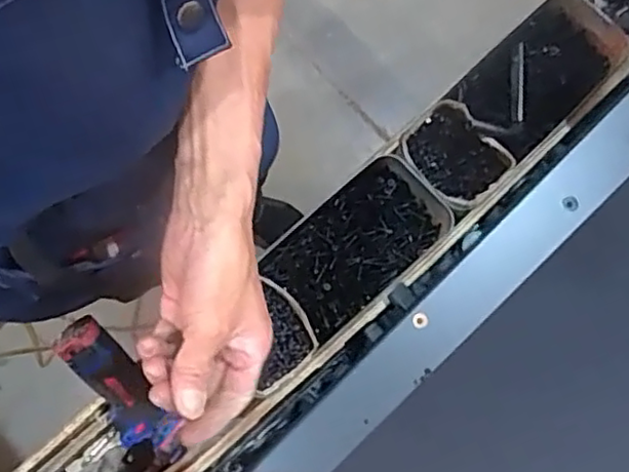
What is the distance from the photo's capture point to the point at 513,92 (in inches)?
33.50

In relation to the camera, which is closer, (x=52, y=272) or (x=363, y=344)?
(x=52, y=272)

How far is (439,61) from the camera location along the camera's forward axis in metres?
1.483

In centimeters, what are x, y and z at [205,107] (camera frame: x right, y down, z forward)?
(-7.0, -8.3, 43.9)

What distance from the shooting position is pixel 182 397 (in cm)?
43.1

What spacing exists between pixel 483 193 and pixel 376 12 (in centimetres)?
85.3

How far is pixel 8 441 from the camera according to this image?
1.345 m

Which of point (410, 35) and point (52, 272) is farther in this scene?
point (410, 35)

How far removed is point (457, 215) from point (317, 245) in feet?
0.554

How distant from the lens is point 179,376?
43.3cm

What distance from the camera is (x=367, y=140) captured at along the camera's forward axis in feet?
4.866

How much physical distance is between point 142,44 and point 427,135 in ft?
1.830

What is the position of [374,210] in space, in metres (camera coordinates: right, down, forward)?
(0.073, -0.031, 0.835)

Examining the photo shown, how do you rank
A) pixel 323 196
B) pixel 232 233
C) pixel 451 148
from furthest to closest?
1. pixel 323 196
2. pixel 451 148
3. pixel 232 233

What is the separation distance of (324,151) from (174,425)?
839mm

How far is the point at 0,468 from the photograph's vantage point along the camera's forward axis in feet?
4.334

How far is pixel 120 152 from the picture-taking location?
15.92 inches

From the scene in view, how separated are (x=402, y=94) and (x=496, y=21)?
11.65 inches

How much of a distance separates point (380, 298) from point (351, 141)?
0.766 meters

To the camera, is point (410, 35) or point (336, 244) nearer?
point (336, 244)

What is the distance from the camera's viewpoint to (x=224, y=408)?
0.459 metres

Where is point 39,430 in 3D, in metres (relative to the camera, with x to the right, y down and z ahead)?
(-0.557, 0.394, 1.373)

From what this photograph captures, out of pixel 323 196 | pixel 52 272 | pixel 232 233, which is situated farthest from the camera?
pixel 323 196
